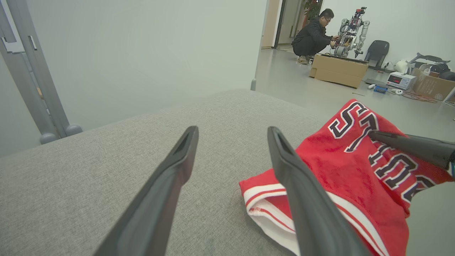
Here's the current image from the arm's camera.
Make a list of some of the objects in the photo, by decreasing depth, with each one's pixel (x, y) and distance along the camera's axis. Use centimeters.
1. black chair: [377, 51], 304.3 cm
2. cardboard box: [349, 73], 227.8 cm

